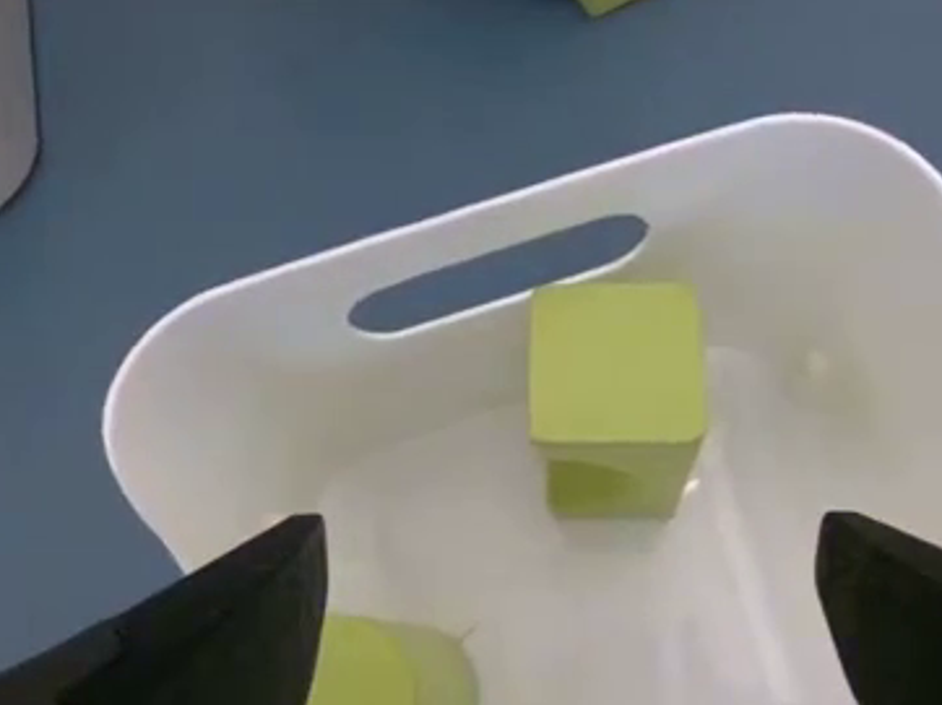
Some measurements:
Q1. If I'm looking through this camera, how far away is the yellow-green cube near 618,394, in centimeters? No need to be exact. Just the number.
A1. 14

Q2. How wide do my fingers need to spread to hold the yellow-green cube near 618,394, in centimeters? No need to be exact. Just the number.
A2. 3

